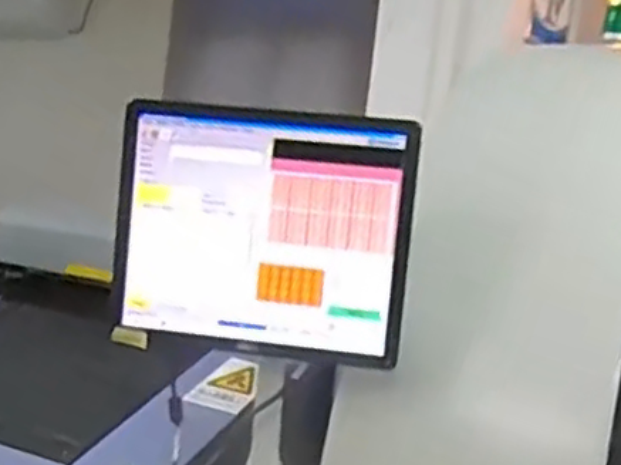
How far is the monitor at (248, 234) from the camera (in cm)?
113.3
